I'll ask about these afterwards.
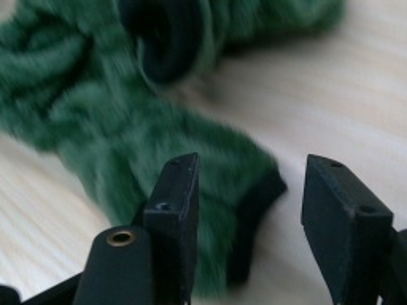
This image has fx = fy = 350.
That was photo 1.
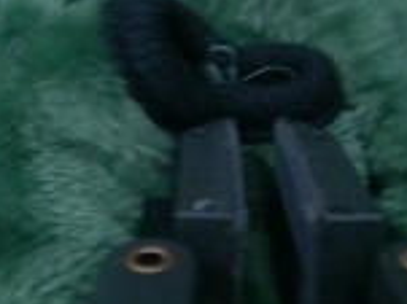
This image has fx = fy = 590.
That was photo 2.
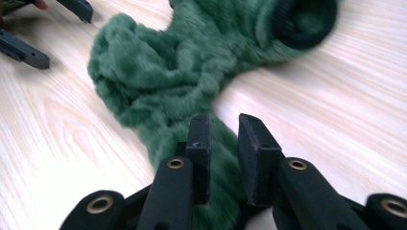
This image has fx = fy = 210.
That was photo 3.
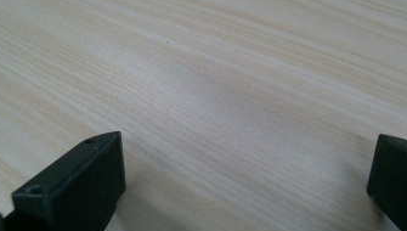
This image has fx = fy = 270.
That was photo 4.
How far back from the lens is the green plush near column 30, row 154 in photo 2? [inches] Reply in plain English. Roughly 3 inches from the viewpoint.
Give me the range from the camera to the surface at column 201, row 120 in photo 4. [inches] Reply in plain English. It's 4 inches away.
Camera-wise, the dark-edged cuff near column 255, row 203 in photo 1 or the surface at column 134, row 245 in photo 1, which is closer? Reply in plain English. It looks like the surface at column 134, row 245 in photo 1 is nearer.
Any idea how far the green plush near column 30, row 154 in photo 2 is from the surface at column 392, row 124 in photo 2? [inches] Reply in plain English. That's roughly 2 inches.
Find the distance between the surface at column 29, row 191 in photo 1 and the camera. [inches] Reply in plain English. Roughly 7 inches from the viewpoint.
